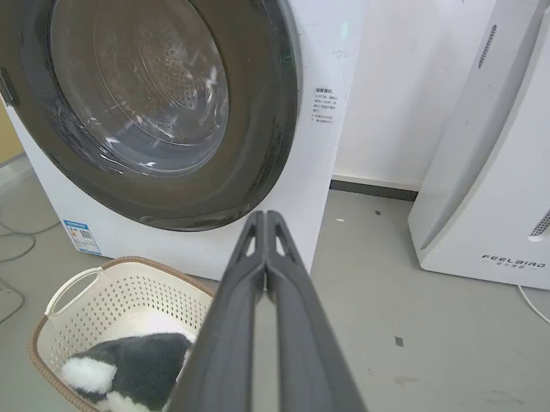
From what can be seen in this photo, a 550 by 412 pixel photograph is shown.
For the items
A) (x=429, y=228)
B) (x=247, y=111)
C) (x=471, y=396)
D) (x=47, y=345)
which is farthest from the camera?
(x=429, y=228)

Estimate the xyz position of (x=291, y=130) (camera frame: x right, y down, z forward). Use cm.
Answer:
(1.9, -9.2, 34.0)

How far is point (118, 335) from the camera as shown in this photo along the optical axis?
0.579m

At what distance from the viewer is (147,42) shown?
0.408 metres

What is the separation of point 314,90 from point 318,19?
0.262ft

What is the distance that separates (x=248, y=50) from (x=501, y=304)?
2.694ft

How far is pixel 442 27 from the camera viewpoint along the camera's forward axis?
2.345ft

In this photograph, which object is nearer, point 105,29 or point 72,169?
point 105,29

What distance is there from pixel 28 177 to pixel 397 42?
1374mm

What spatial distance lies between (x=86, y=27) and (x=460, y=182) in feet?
2.492

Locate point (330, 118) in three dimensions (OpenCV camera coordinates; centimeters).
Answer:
(7.7, -12.1, 39.2)

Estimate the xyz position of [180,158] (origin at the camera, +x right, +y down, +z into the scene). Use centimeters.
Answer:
(-17.7, -9.0, 51.4)

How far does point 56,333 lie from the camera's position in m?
0.459

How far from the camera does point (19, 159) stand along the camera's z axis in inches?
40.98

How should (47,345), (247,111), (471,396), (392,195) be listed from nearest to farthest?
(247,111), (47,345), (471,396), (392,195)

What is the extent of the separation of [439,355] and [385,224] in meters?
0.412

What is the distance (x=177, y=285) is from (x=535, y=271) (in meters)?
0.837

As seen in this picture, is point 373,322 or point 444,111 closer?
point 373,322

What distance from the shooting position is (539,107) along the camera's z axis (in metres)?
0.467

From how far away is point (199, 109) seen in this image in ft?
1.546

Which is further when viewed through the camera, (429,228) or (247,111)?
(429,228)

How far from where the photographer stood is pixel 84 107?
47.6 centimetres

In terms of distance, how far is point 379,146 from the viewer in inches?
36.67
